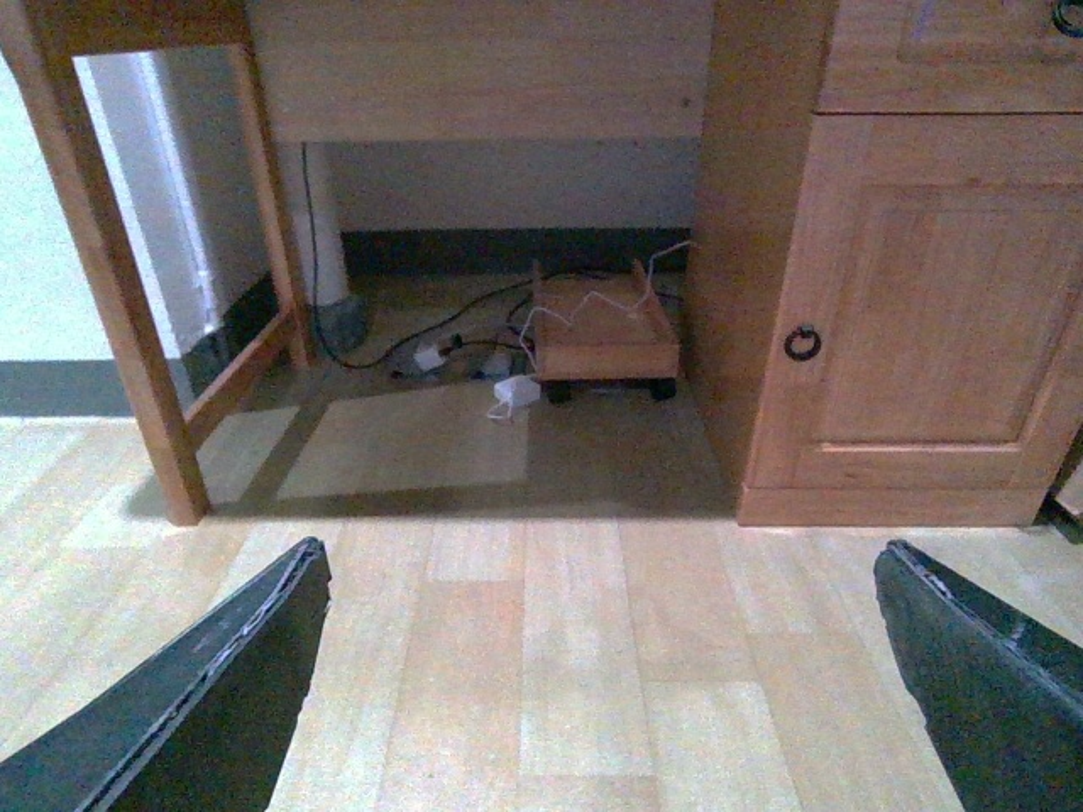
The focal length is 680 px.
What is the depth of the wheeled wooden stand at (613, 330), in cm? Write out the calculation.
Real size ≈ 25.8 cm
Edges: (535, 332), (672, 330)
Size in pixels = √((672 - 535)² + (332 - 330)²) = 137 px
Depth = focal length × real size / size in pixels = 680 × 25.8 / 137 = 128.1 cm
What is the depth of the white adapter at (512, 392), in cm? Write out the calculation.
Real size ≈ 8.0 cm
Edges: (497, 398), (539, 384)
Size in pixels = √((539 - 497)² + (398 - 384)²) = 44 px
Depth = focal length × real size / size in pixels = 680 × 8.0 / 44 = 123.6 cm
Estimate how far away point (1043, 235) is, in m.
0.725
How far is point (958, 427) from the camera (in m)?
0.850
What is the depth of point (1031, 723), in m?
0.073
